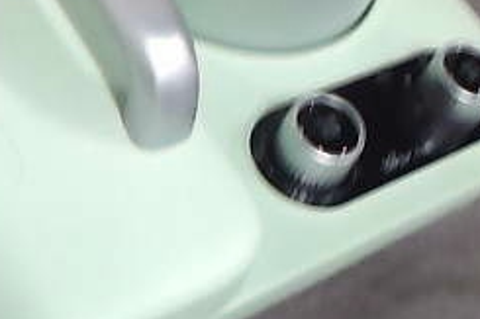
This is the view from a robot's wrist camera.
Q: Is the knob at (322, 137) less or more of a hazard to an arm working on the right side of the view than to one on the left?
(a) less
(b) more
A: (b) more
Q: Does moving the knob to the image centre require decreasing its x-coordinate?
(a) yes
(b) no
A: (a) yes
